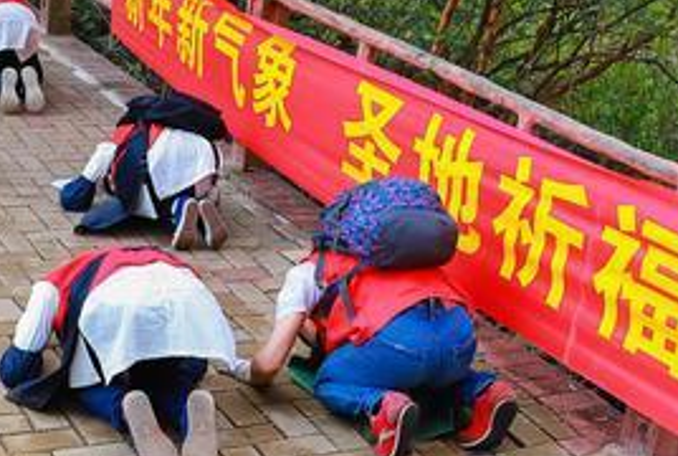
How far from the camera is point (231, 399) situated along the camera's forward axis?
18.1 feet

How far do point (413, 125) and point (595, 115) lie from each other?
521 cm

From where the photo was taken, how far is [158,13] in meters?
9.55

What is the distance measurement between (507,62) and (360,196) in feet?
17.3

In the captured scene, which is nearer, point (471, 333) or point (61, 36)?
point (471, 333)

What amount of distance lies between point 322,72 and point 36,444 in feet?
9.45

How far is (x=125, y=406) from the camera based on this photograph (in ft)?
15.9

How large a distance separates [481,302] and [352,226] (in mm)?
930

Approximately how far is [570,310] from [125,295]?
1.62 meters

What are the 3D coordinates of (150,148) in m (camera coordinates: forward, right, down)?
(7.03, -0.84, -0.36)

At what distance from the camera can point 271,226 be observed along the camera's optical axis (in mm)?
7606

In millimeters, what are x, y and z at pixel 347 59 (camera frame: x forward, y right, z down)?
(7174, 45, -782)

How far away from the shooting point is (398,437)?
16.4 feet

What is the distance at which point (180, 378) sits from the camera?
5.11m

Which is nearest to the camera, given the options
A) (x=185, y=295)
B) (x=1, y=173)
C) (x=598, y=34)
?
(x=185, y=295)

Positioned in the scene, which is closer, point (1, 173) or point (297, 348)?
point (297, 348)

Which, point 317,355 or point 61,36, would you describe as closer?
point 317,355

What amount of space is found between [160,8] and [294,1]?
1657 millimetres

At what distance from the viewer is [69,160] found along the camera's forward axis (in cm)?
840

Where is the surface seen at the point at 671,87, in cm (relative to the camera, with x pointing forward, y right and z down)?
(1131, 249, -106)

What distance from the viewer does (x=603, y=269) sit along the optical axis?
531 centimetres

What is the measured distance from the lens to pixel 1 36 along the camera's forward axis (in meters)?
9.32

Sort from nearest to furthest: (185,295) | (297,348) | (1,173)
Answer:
(185,295), (297,348), (1,173)
